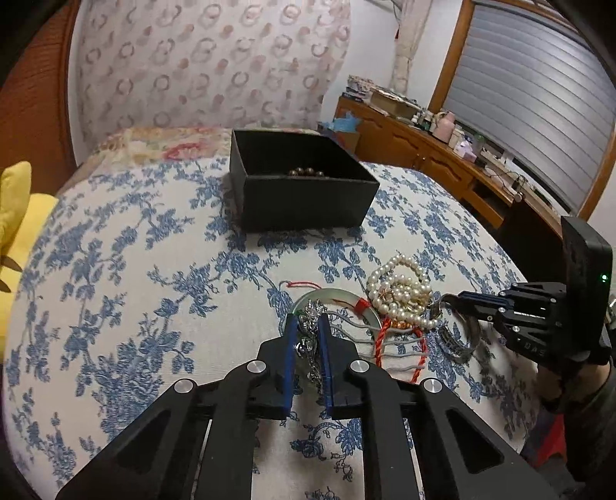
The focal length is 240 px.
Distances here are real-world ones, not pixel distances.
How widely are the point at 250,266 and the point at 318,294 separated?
0.188ft

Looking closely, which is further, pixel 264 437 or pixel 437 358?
pixel 437 358

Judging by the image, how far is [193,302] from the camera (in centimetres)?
14.8

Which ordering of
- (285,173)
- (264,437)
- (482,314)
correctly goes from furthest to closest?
1. (285,173)
2. (482,314)
3. (264,437)

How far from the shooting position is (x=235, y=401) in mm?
58

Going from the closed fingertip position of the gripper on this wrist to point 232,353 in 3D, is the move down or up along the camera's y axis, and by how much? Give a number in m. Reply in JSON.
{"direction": "down", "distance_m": 0.021}

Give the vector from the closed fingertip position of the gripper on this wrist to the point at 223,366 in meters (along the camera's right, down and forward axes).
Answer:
(-0.050, 0.028, -0.005)

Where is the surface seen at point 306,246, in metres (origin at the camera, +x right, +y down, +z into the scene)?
(-0.001, -0.014, 0.212)

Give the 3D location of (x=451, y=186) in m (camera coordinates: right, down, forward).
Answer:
(0.854, -0.450, 1.172)

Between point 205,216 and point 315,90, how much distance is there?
6.997ft

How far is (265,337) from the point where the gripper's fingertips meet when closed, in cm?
3.4

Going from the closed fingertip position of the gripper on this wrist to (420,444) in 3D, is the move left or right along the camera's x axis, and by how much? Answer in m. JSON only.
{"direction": "right", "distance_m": 0.034}

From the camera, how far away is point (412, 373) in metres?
0.146

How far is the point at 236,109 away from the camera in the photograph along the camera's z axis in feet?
5.356

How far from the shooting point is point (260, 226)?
0.666 feet

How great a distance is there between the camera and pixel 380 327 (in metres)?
0.164

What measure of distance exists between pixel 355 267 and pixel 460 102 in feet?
6.698

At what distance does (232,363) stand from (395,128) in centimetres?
180.2

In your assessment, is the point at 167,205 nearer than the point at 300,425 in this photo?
No

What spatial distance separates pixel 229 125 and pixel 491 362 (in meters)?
2.183

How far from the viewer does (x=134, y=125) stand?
128.9 centimetres

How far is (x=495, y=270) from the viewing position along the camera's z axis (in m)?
0.273

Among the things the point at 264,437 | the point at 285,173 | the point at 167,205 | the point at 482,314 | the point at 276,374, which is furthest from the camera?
the point at 285,173

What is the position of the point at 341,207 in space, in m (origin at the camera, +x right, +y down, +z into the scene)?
(0.032, -0.051, 0.219)

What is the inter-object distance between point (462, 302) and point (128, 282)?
0.944ft

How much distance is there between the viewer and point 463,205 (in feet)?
3.864

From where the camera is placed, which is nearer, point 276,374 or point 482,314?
point 276,374
